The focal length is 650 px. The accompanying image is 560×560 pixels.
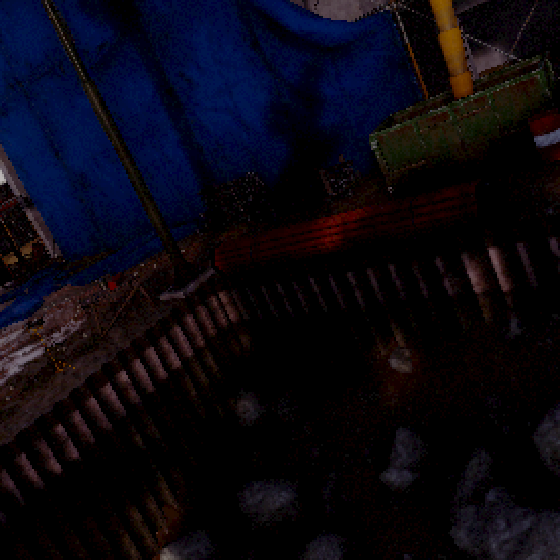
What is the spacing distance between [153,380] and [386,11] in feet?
36.2

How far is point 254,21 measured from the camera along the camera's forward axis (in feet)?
64.3

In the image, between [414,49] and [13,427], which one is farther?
[414,49]

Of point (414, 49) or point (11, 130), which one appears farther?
point (11, 130)

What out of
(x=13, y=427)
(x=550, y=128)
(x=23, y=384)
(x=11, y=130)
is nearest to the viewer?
(x=13, y=427)

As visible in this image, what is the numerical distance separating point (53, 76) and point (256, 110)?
31.9 ft

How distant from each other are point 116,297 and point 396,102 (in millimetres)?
9807

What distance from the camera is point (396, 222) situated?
13302 millimetres

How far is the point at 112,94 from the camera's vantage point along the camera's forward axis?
24.1 m

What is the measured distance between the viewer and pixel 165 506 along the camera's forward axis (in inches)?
591

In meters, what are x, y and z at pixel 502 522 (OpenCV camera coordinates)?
(2.92, 3.32, 9.33)

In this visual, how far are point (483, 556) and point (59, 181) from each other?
24379 mm

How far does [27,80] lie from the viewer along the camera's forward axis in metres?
26.3

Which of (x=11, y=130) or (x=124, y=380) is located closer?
(x=124, y=380)

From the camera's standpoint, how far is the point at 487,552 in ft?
31.4

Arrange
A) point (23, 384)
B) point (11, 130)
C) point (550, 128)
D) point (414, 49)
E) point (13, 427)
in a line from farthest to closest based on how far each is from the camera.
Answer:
point (11, 130), point (414, 49), point (23, 384), point (550, 128), point (13, 427)

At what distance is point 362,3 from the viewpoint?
78.6 feet

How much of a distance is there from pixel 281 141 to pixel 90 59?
7.95m

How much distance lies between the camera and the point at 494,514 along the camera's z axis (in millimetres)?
9963

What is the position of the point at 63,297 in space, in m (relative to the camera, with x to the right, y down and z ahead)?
(-8.30, 0.67, 23.70)

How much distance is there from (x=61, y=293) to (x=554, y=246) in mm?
18424

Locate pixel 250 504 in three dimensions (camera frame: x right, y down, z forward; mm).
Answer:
(-720, 4942, 14132)

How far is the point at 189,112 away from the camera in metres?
22.5
